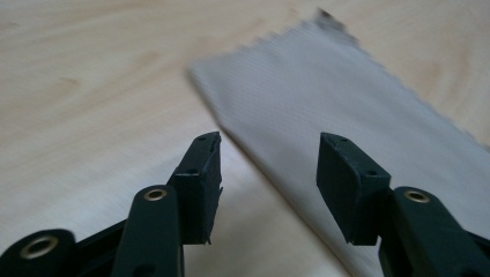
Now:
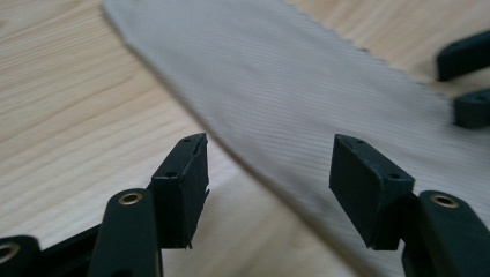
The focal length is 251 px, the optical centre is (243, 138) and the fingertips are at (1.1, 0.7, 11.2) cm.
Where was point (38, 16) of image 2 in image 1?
[115, 75]
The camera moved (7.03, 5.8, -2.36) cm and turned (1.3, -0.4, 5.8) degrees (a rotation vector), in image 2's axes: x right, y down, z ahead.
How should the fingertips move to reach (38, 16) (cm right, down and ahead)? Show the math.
In image 1: (115, 75)
Lens distortion: small
With the camera's turn undone = (115, 75) rotated by (-1.3, 0.4, -5.8) degrees = (112, 94)
Disparity in y = 94 - 16 = 78 px
Pixels from centre = 94 - 138 = -44 px
Depth = (focal length × move down - pixels from centre × move ahead) / disparity = (251 × 5.8 - (-44) × (-2.36)) / 78 = (1455.8 - 103.84) / 78 = 1351.96 / 78 = 17.3 cm
Right of the camera ≈ -14.3 cm
Down from the camera ≈ -8.5 cm
Offset = (right, down, depth) - fingertips = (-14.3, -8.5, 17.3) - (1.1, 0.7, 11.2) = (-15.4, -9.2, 6.1) cm
Between the fingers? no
